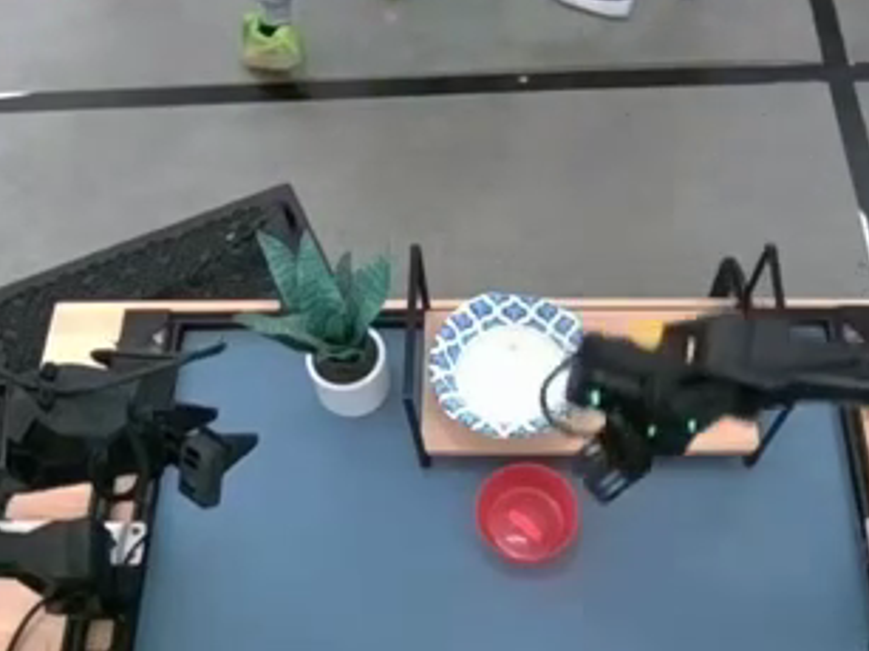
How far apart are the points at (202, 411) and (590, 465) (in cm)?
37.2
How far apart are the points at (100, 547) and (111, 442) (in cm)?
23.7
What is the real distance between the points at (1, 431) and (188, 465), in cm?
14.0
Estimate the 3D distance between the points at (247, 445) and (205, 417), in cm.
7.0
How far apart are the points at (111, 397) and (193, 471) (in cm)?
9.7
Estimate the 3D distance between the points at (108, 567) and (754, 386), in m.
0.668
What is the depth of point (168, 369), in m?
0.753
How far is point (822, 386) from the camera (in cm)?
67.2
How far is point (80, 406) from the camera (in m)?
0.653
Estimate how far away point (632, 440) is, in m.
0.840
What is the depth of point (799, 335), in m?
0.678
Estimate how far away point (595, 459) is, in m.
0.825
